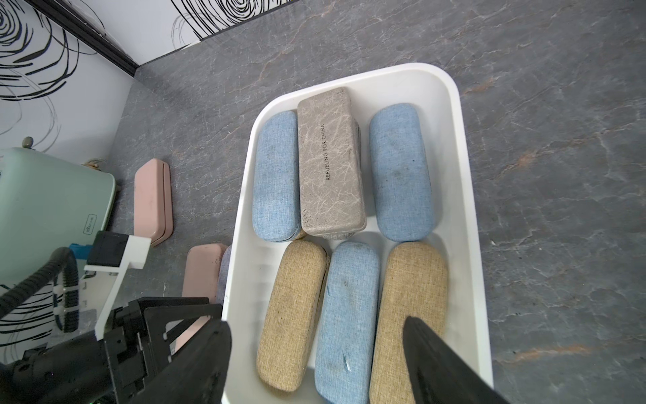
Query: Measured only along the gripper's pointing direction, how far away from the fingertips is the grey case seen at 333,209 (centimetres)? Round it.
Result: Something like 14 cm.
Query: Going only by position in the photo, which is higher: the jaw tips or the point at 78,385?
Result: In the photo, the jaw tips appear higher than the point at 78,385.
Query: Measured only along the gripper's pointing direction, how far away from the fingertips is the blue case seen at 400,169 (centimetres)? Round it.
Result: Something like 18 cm.
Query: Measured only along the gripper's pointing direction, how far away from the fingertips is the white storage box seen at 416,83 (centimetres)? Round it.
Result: Something like 22 cm.
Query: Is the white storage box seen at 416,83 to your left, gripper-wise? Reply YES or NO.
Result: NO
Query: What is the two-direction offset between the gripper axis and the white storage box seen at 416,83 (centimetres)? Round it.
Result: Move the gripper 11 cm to the right and 9 cm up.
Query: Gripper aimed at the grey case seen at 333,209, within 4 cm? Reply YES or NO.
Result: YES
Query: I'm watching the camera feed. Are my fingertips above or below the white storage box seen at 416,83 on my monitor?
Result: The fingertips appear below the white storage box seen at 416,83 in the picture.
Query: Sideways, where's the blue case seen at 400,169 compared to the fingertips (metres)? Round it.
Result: From here, 0.09 m to the right.
